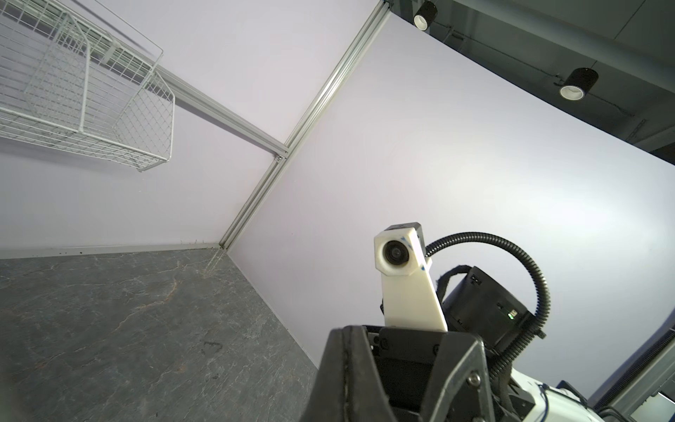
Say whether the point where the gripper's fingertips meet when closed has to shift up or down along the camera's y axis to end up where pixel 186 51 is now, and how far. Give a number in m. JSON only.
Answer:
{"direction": "up", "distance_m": 0.324}

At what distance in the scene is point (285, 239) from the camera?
0.807 metres

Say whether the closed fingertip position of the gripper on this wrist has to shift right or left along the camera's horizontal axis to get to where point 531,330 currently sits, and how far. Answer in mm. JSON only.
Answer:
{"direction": "right", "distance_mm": 152}

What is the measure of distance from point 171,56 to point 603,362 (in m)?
1.081

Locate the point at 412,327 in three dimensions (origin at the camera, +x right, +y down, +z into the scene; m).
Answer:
(0.057, 0.091, 0.193)

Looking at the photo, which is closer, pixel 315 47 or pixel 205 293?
pixel 205 293

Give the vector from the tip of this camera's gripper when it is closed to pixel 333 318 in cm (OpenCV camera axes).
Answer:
(-2.6, 26.6, 63.4)

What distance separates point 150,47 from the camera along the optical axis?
39.6 cm

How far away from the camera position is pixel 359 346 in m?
0.080

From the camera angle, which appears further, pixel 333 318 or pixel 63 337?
pixel 333 318

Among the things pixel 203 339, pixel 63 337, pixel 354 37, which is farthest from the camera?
pixel 354 37

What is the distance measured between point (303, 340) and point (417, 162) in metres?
0.619

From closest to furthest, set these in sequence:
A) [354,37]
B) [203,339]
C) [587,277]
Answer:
[203,339], [587,277], [354,37]

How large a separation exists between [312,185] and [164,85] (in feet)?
1.486

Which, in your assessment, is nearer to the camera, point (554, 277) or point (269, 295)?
point (554, 277)

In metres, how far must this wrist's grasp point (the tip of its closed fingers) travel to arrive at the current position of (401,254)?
0.107

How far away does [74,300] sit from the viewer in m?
0.419

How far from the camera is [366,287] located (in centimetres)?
71.1

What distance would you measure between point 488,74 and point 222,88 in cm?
70.7

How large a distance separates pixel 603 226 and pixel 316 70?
33.02 inches

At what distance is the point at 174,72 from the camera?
17.66 inches

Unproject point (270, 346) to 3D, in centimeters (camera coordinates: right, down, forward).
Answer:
(-18.8, 34.3, 62.5)

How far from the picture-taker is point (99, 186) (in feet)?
1.585

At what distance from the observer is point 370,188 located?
0.740 metres

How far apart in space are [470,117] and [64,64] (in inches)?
33.12

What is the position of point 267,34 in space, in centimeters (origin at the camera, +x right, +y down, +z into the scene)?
(-17.1, -37.0, 54.2)

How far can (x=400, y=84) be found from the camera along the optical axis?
0.745m
